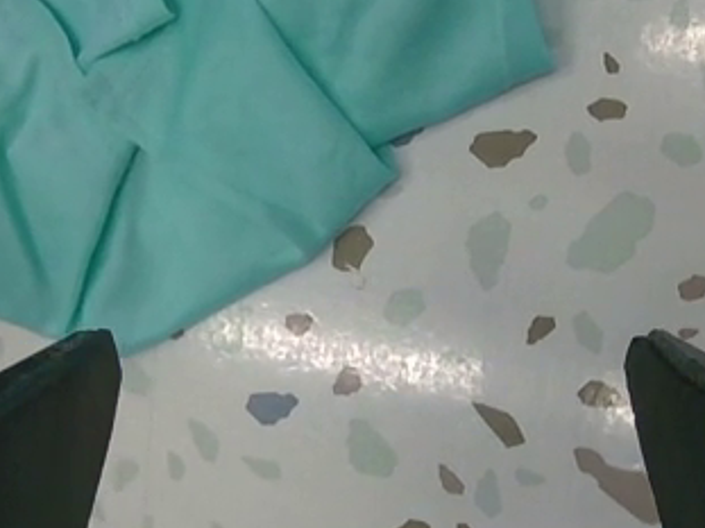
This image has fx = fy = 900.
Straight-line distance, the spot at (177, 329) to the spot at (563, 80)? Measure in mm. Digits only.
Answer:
152
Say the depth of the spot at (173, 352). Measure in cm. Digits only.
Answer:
31.4
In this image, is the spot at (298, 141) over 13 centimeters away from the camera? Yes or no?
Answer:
Yes.
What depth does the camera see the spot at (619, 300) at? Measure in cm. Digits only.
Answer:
24.6
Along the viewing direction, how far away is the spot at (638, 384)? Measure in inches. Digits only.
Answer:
5.8
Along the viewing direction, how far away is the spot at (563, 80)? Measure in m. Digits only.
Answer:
0.248
